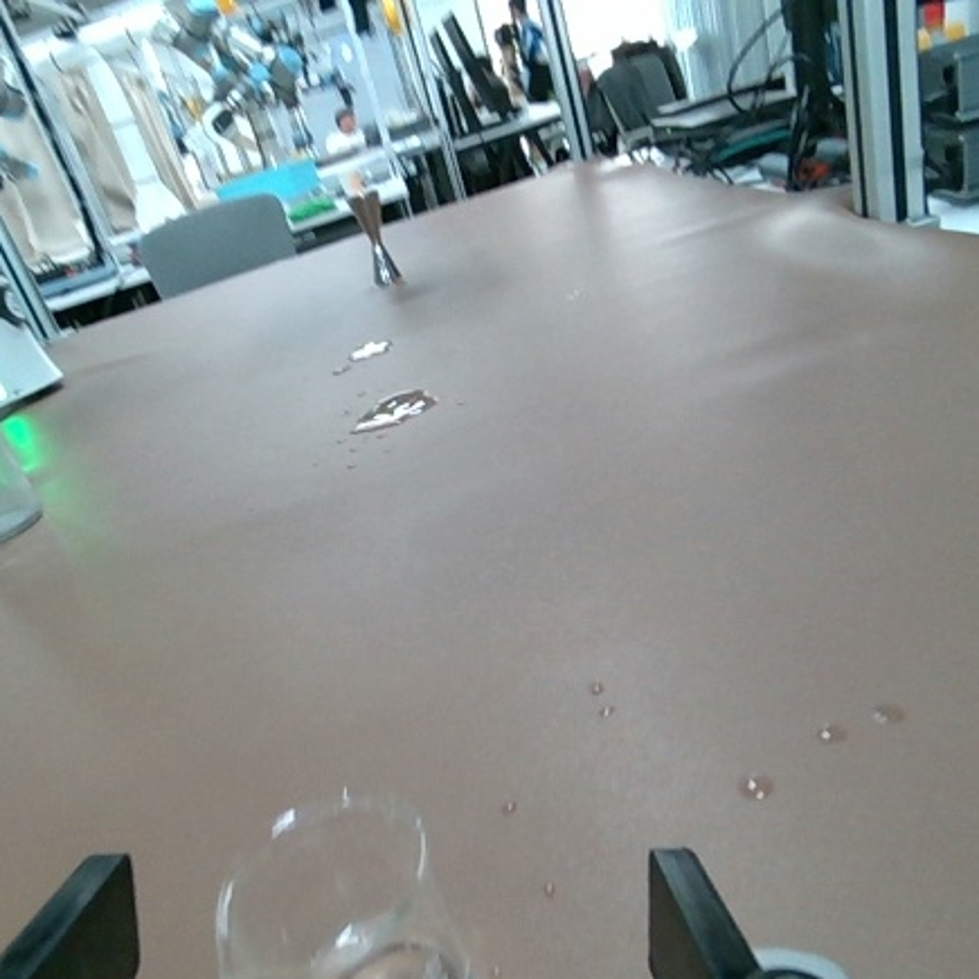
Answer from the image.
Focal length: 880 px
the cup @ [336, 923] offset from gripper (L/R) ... Left: 0.9 inches
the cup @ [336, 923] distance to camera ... 10.2 inches
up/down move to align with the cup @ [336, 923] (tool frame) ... Down: 2.5 inches
